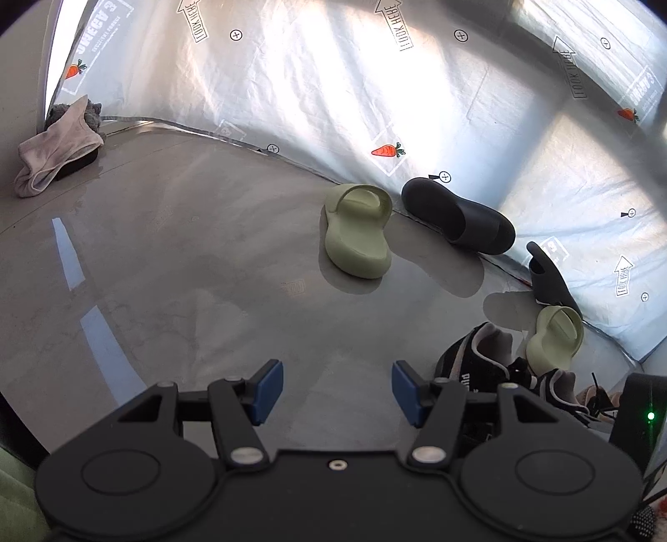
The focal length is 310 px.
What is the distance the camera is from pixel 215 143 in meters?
0.625

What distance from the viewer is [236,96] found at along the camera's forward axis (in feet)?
1.962

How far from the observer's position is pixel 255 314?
1.033 feet

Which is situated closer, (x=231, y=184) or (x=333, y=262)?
(x=333, y=262)

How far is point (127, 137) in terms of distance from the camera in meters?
0.524

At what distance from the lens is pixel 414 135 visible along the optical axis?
60.3 centimetres

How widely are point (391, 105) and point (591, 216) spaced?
542mm

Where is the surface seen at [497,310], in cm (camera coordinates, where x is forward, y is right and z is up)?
(51.8, 28.6, -3.7)

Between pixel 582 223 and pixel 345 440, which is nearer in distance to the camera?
pixel 345 440

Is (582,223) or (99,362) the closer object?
(99,362)

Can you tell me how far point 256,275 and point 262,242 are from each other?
0.069m

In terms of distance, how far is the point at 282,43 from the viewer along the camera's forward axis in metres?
0.525

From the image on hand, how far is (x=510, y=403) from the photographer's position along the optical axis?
7.8 cm

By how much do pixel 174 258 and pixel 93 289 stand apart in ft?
0.354

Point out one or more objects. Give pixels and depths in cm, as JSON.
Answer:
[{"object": "crinkled silver sheet", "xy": [333, 84], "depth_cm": 57.1}]

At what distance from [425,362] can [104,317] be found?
1.147 ft

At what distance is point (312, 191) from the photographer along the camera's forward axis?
0.589 m

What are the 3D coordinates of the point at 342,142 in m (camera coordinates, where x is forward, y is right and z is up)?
(0.642, 0.005, 0.328)
